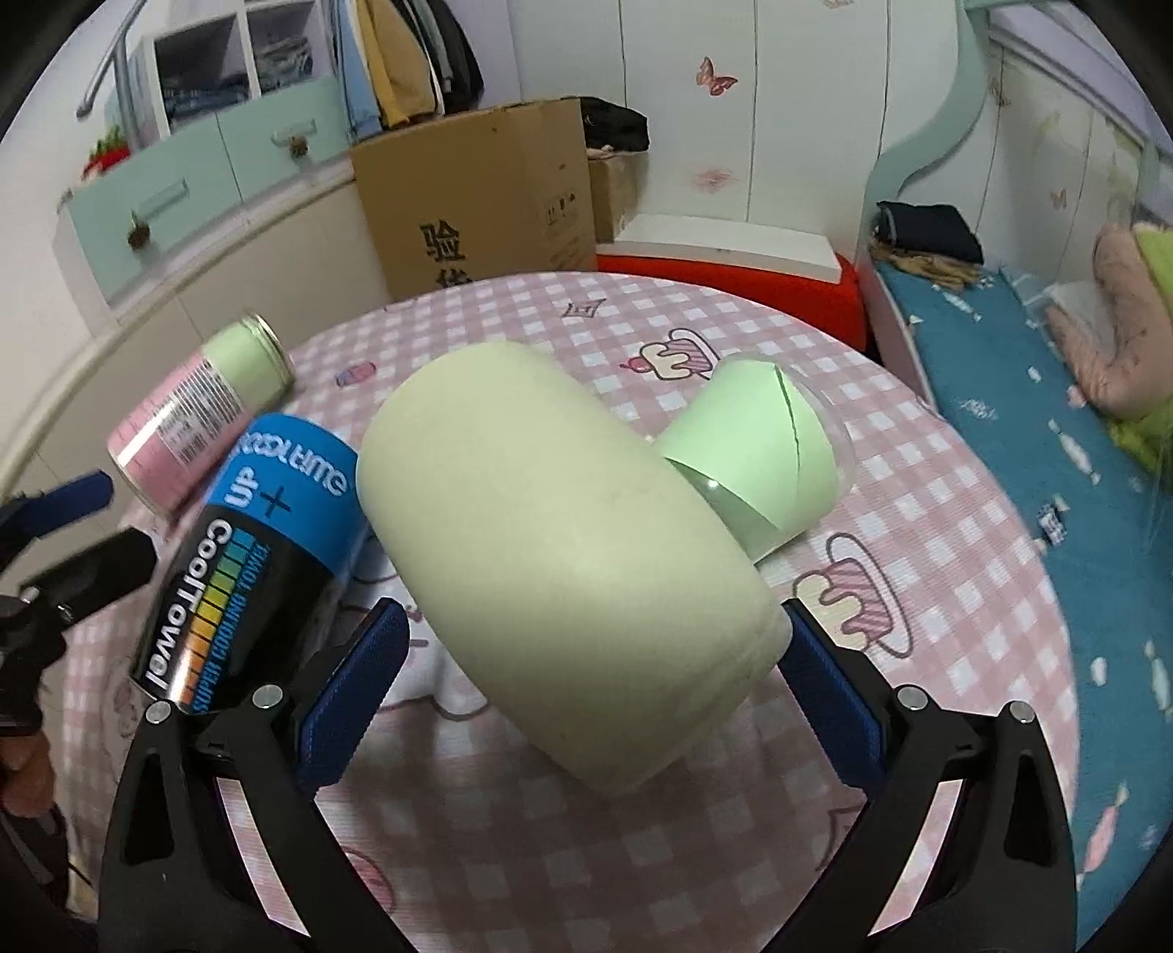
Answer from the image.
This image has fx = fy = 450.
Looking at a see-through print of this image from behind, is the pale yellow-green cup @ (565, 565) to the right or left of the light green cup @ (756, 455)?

right

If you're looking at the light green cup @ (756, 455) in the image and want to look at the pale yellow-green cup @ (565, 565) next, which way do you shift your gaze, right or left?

left

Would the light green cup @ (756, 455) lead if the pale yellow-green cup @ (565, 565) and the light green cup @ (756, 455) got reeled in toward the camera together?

no

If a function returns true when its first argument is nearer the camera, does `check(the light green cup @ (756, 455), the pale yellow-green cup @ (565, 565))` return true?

no

